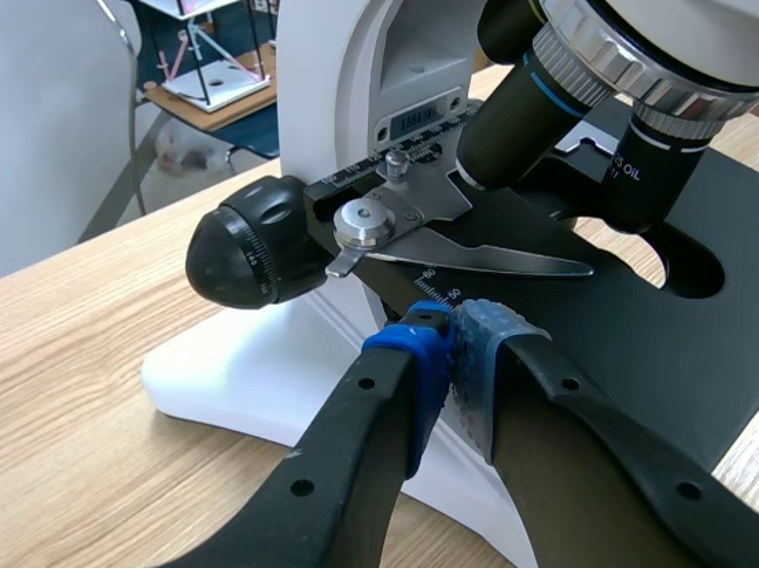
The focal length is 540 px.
please estimate depth for the objective lenses
Measure in inches. Leave out the unit. -> 5
the objective lenses broader than 2 inches -> no
distance from camera to the metal slide clip in inches? Leave out the unit. -> 6
